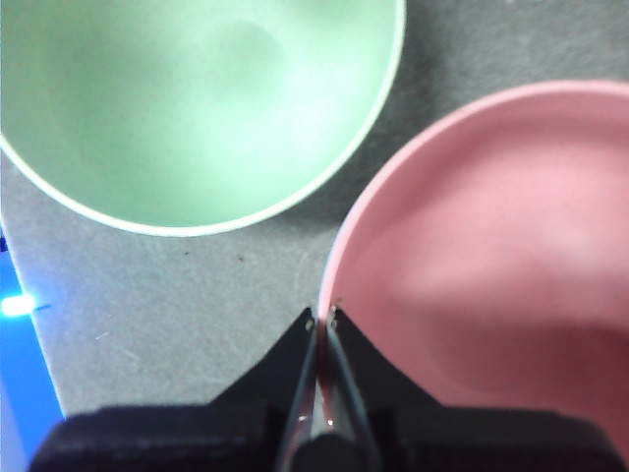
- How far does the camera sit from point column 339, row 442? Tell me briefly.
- Estimated at 58mm.
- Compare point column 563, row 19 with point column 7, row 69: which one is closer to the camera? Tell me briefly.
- Going with point column 7, row 69.
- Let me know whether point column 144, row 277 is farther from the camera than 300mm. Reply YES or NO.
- NO
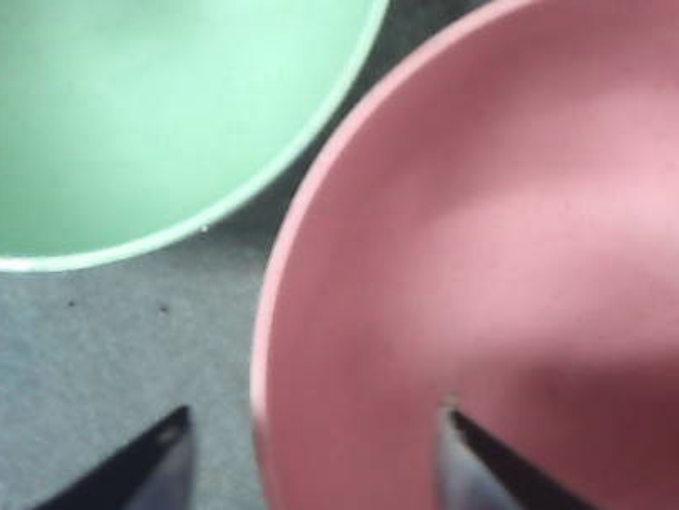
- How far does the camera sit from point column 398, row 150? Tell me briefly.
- Estimated at 151mm.
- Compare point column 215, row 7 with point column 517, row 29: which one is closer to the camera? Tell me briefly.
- Going with point column 517, row 29.
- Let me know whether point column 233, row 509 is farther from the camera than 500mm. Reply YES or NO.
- NO
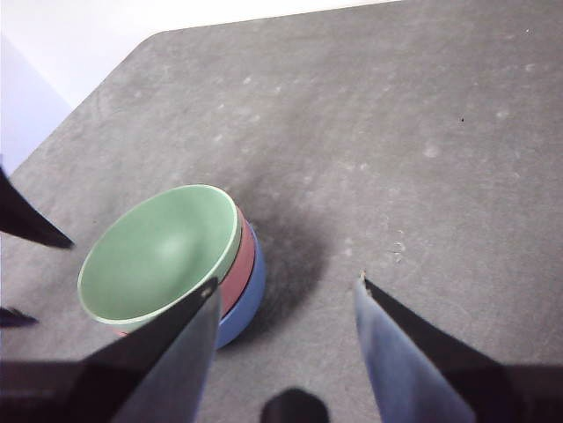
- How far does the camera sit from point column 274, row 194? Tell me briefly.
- Estimated at 493mm.
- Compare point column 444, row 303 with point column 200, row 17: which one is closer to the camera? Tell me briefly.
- Going with point column 444, row 303.
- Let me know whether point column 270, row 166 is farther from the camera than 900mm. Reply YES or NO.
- NO
